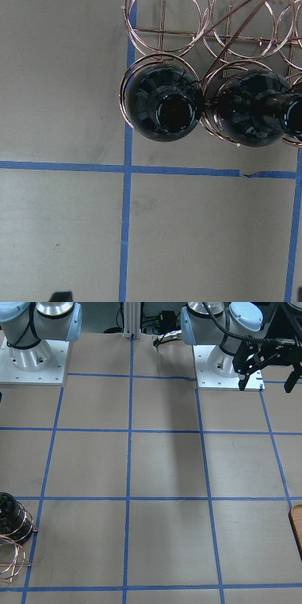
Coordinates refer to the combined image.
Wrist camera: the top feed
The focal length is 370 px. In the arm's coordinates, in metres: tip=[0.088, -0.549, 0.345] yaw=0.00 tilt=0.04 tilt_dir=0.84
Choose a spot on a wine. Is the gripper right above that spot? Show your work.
Wine: pixel (173, 109)
Where the gripper would land: (158, 189)
Offset right in the picture ≈ 0.004 m
Offset up in the picture ≈ 0.087 m
Picture right, in the arm's axes = (cos(yaw), sin(yaw)) = (cos(0.00), sin(0.00)) = (1.000, 0.000)
Picture up, in the arm's axes = (-sin(yaw), cos(yaw)) = (0.000, 1.000)
Move = offset right × picture right + offset up × picture up = 0.004 × (1.000, 0.000) + 0.087 × (0.000, 1.000) = (0.004, 0.087) m
New position = tip + move = (0.088, -0.549) + (0.004, 0.087) = (0.092, -0.462) m
Distance to move = √(0.004² + 0.087²) = 0.087 m
Lined up (within 0.02 m)? 0.087 ≥ 0.02, so no
